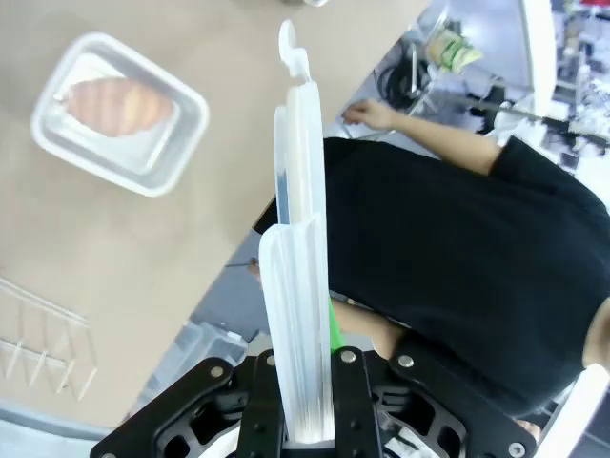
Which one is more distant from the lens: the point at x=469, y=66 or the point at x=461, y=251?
the point at x=469, y=66

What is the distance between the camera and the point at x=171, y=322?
0.525 m

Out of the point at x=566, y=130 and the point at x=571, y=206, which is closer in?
the point at x=571, y=206

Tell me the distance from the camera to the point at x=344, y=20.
0.528 m

